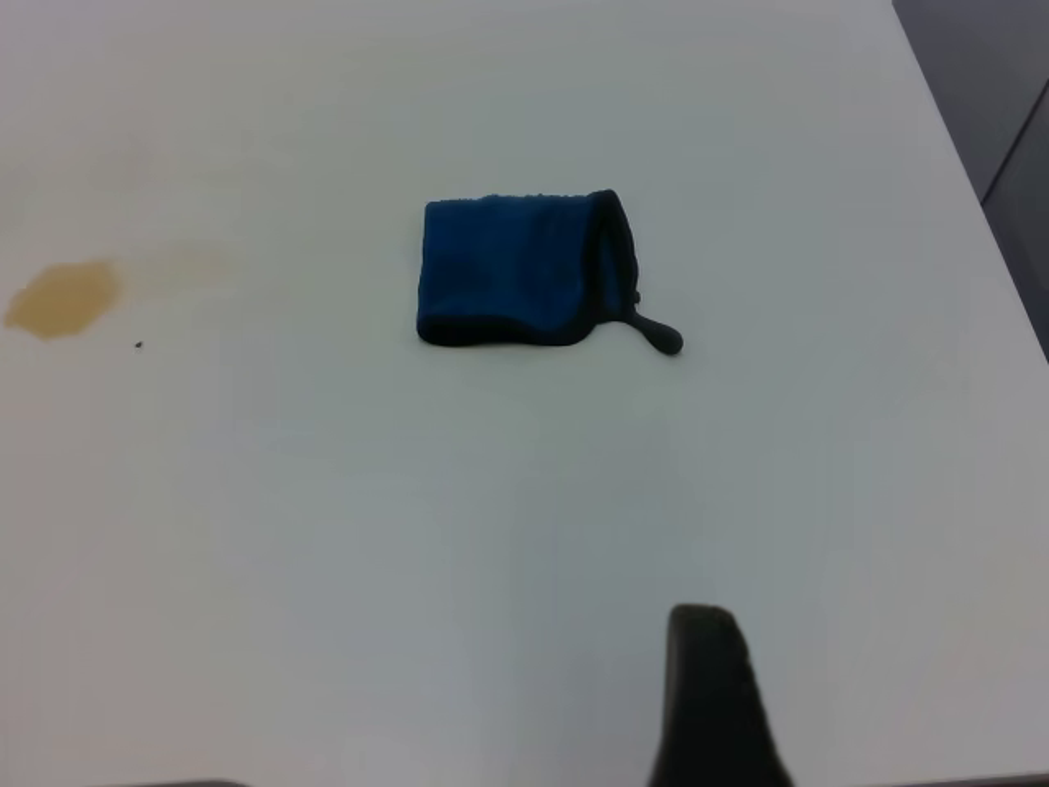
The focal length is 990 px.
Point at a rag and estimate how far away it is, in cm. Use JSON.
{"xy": [517, 271], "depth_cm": 57.5}
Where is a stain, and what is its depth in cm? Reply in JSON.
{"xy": [64, 299], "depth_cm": 58.8}
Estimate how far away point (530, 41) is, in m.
0.715
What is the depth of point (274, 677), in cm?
46.3
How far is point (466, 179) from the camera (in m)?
0.638
